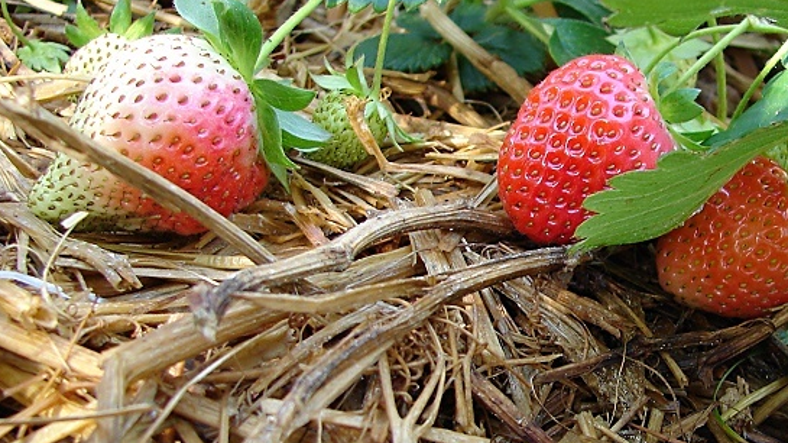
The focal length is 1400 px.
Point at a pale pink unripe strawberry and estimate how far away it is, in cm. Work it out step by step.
Location: (162, 136)
Endpoints: (38, 214), (246, 84)
Apparent span = √((246 - 38)² + (214 - 84)²) = 245 px
Physical span ≈ 3.9 cm
Depth = focal length · physical span / apparent span = 1400 · 3.9 / 245 = 22.3 cm
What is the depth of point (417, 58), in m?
0.292
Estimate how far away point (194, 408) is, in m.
0.198
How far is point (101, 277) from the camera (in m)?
0.222
